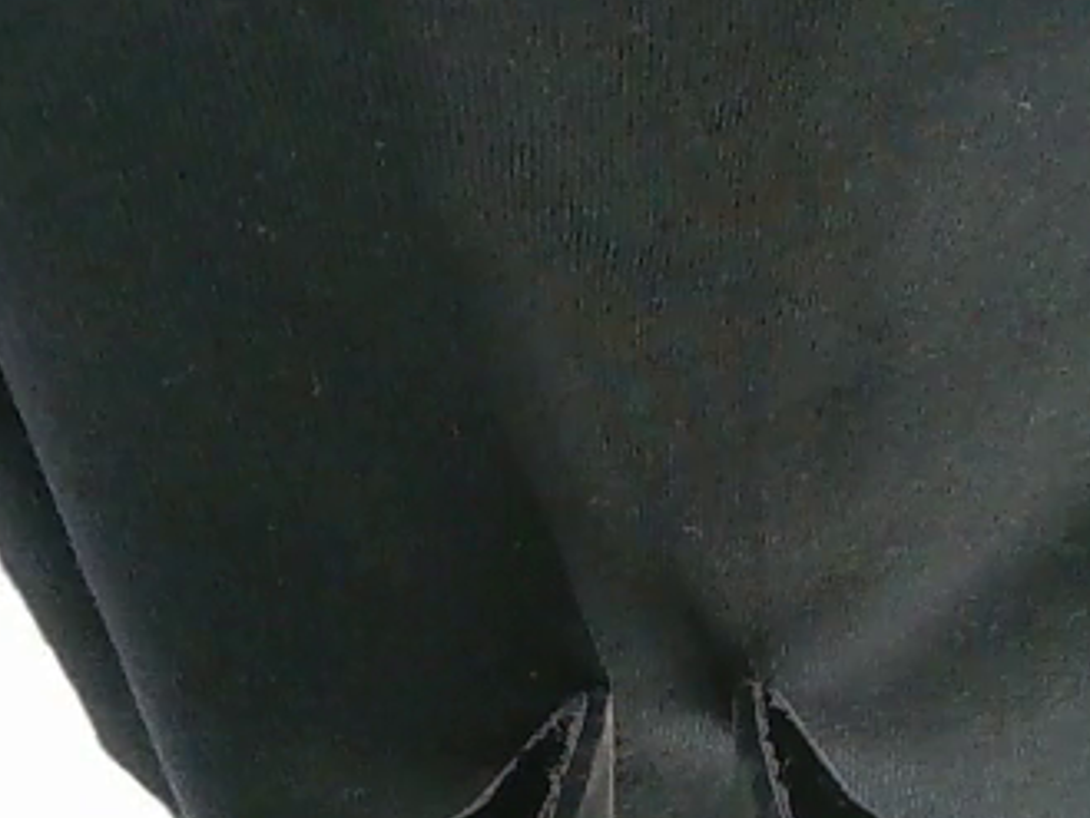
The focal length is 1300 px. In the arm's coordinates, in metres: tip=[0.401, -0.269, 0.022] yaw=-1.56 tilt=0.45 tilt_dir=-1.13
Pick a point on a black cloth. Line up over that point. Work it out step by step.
Black cloth: at (1035, 266)
Where the gripper would land: (666, 717)
Error right in the image ≈ 0.036 m
Error up in the image ≈ 0.052 m
Image right, in the arm's axes = (cos(yaw), sin(yaw)) = (cos(-1.56), sin(-1.56)) = (0.011, -1.000)
Image up, in the arm's axes = (-sin(yaw), cos(yaw)) = (1.000, 0.011)
Move = error right × image right + error up × image up = 0.036 × (0.011, -1.000) + 0.052 × (1.000, 0.011) = (0.052, -0.035) m
Target = tip + move = (0.401, -0.269) + (0.052, -0.035) = (0.453, -0.304) m
Distance to move = √(0.052² + (-0.035)²) = 0.063 m
Lined up already (within 0.02 m)? 0.063 ≥ 0.02, so no
